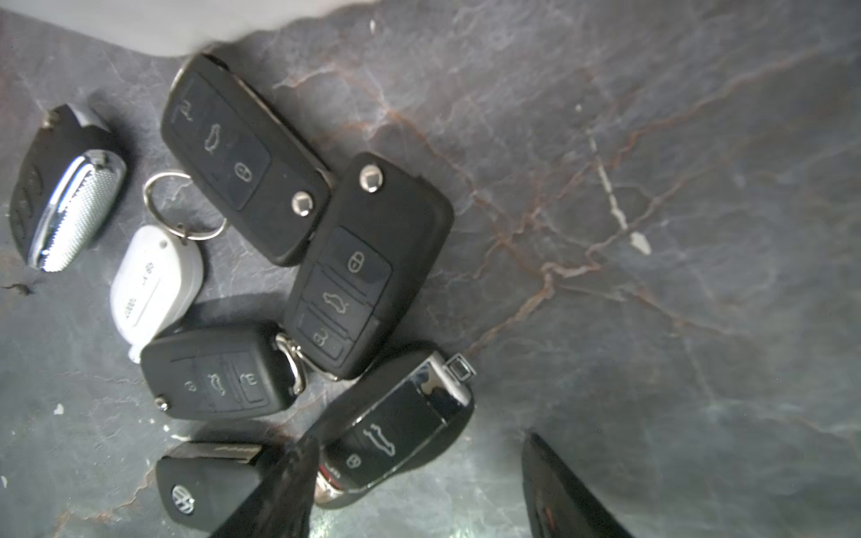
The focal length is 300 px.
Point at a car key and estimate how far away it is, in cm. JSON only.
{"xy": [384, 227], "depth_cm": 7.9}
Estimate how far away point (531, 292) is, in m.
0.088
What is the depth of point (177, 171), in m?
0.117
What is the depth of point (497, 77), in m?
0.081
